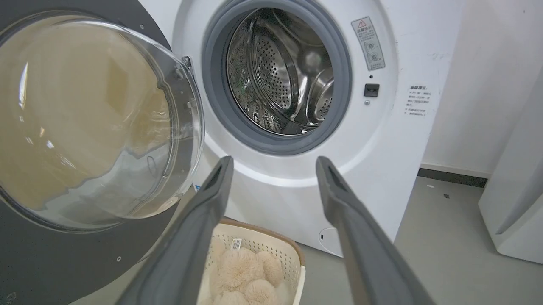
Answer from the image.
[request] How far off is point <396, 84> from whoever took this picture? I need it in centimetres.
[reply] 32.0
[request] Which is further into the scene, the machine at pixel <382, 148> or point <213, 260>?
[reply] point <213, 260>
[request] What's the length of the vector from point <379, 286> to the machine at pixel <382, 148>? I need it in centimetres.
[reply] 36.2
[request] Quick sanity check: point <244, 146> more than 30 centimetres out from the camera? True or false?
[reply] True.
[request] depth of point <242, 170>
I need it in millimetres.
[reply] 573
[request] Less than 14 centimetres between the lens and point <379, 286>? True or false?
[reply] True.
